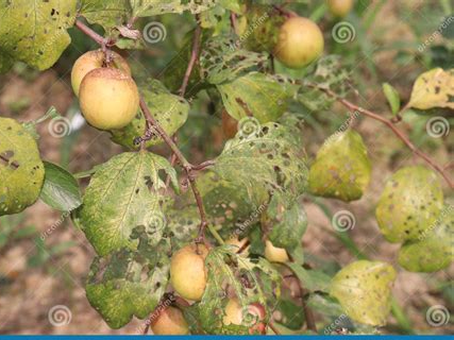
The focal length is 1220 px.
Hey, how wide's the yellowing leaf at (365,291)?
=> Width-wise, the yellowing leaf at (365,291) comes in at 39 millimeters.
How far away does the yellowing leaf at (365,291) sit from the point where this was shot?
=> The yellowing leaf at (365,291) lies at roughly 803 millimeters from the camera.
the green leaf at (125,202), width
=> A gripper closing on the green leaf at (125,202) needs an opening of about 44 millimeters.
I'd like to know the distance between the yellowing leaf at (365,291) and the green leaf at (125,202).
=> As the crow flies, the yellowing leaf at (365,291) to the green leaf at (125,202) is 237 millimeters.
Can I get the width of the yellow ripe jujube fruit at (108,98)?
=> From the image, the width of the yellow ripe jujube fruit at (108,98) is estimated at 30 millimeters.
distance camera the yellow ripe jujube fruit at (108,98)
=> The distance from the camera to the yellow ripe jujube fruit at (108,98) is 605 millimeters.
